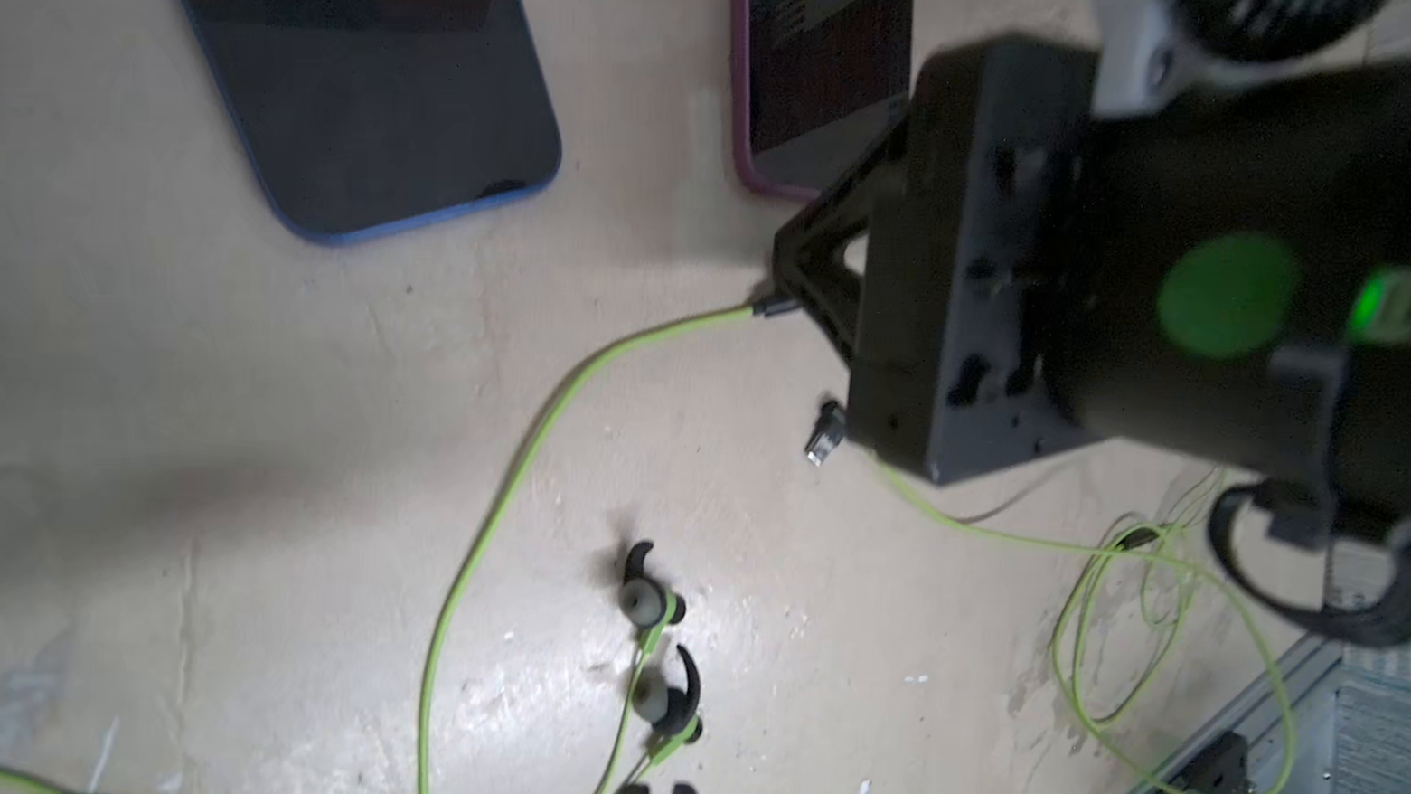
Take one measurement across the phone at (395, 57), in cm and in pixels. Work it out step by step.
Actual size ≈ 6.9 cm
Opposite edges: (226, 104), (526, 21)
Size in the image = √((526 − 226)² + (104 − 21)²) = 311 px
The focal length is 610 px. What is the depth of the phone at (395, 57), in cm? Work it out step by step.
Depth = focal length × actual size ÷ size in the image = 610 × 6.9 ÷ 311 = 13.5 cm
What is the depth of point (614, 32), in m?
0.165
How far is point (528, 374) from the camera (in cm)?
16.4
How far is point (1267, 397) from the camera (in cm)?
8.5
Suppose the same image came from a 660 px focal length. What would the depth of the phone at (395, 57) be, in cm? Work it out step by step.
Depth = focal length × actual size ÷ size in the image = 660 × 6.9 ÷ 311 = 14.6 cm
